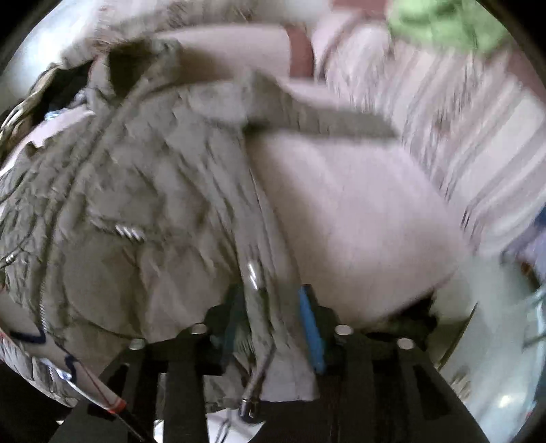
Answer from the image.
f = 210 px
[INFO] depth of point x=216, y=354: 67mm
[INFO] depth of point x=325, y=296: 214mm
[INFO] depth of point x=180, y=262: 180mm
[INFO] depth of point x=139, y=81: 383mm
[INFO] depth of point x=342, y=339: 68mm
